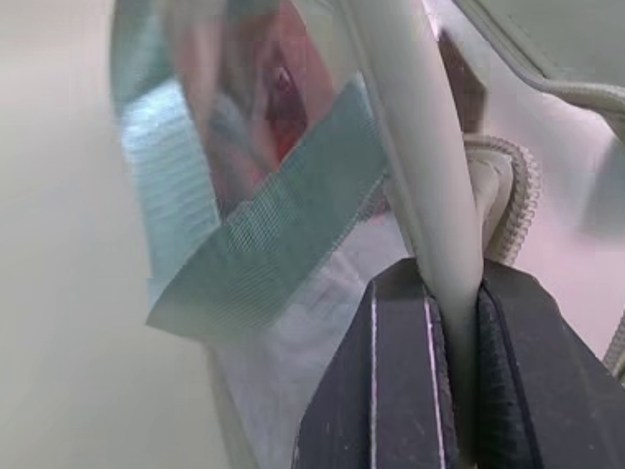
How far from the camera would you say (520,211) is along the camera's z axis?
9.3 centimetres

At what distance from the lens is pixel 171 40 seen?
0.203m

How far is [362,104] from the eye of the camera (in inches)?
3.70

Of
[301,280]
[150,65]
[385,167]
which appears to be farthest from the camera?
[150,65]

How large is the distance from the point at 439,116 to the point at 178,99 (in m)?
0.132

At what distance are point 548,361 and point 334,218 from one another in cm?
5.2

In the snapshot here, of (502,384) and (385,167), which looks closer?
(502,384)

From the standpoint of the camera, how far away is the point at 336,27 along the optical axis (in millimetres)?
100

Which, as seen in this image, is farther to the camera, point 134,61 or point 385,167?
point 134,61

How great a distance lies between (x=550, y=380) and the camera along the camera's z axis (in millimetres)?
62

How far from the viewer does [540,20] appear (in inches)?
4.64

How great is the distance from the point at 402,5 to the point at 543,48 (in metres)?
0.039

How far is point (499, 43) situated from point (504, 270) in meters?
0.060

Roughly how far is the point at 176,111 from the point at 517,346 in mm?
157

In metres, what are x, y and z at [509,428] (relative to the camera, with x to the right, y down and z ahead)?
(0.019, 0.019, 0.061)

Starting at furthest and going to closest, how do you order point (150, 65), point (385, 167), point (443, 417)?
1. point (150, 65)
2. point (385, 167)
3. point (443, 417)

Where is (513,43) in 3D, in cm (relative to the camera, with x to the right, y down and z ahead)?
(3.8, -3.6, 11.9)

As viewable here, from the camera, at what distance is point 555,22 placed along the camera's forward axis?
0.384 ft

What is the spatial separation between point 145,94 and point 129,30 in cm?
2.2

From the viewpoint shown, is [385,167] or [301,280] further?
[301,280]

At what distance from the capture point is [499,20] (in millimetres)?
121

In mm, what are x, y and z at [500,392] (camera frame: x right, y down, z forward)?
(19, 16, 64)

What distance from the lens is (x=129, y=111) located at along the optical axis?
0.225 m
